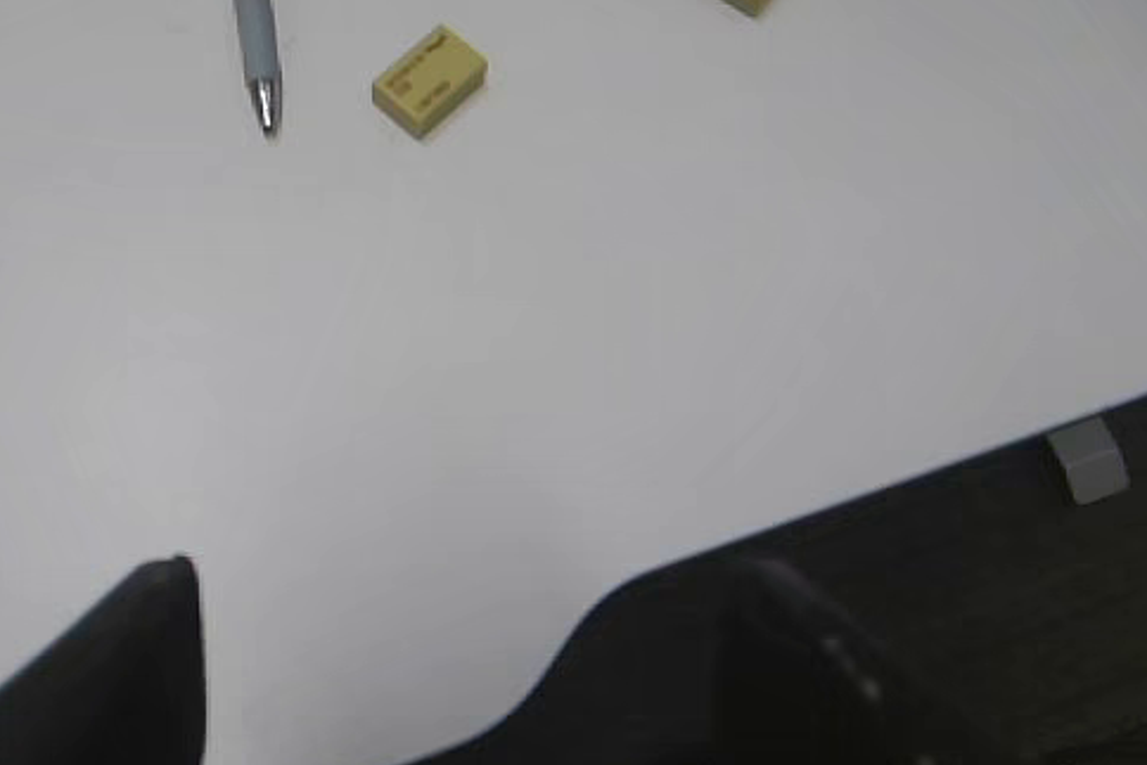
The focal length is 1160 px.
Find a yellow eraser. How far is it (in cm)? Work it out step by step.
Pixel: (439, 72)
Edge pixels: (391, 116), (468, 46)
Size in the image = √((468 - 391)² + (116 - 46)²) = 104 px
True size ≈ 3.3 cm
Depth = focal length · true size / size in the image = 1160 · 3.3 / 104 = 36.8 cm
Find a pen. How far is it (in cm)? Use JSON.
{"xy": [259, 76], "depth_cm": 36.2}
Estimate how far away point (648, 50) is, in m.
0.38
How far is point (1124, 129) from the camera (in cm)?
38.2
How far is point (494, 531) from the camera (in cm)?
31.8
